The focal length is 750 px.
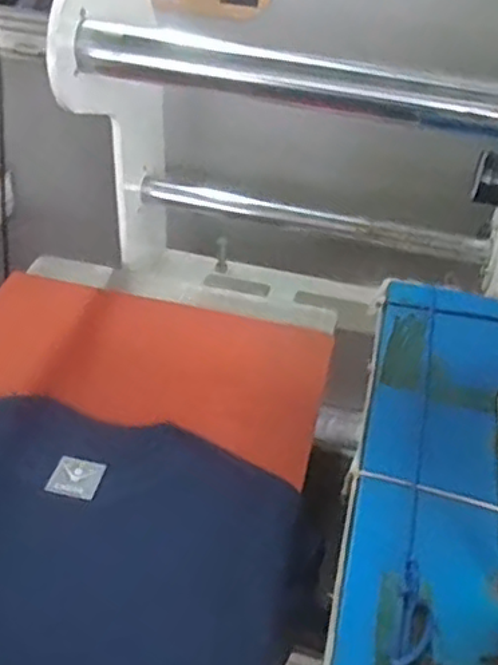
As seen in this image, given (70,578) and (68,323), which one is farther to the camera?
(68,323)

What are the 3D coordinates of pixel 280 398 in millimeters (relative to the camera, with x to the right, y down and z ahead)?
(34, 71, 816)

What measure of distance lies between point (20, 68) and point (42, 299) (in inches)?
17.09

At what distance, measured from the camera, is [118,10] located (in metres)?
0.81

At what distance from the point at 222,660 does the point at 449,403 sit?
32.6 cm

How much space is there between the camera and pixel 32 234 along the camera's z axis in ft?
4.19

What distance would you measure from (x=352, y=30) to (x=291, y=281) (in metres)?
0.37

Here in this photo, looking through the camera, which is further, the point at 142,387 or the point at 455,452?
the point at 142,387

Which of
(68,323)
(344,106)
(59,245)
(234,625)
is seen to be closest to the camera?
(234,625)

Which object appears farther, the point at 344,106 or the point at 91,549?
the point at 344,106

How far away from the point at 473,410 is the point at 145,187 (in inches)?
21.30

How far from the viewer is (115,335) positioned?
0.85 m

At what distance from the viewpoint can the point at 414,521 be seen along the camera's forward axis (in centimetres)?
63.0

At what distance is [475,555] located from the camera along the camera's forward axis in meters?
0.61

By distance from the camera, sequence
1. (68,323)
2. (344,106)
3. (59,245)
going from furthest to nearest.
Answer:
(59,245) > (68,323) > (344,106)

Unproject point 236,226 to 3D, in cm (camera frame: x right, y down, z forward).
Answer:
(-1.9, -16.2, 114.5)

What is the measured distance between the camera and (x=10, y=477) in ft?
2.30

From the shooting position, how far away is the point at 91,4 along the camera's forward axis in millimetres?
737

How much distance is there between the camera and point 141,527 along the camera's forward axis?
2.164 ft

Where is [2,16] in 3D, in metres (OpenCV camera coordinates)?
(-0.364, -0.466, 1.105)

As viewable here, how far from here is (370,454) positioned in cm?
68.4

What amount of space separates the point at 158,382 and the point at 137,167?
32.7cm

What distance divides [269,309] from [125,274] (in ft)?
0.67
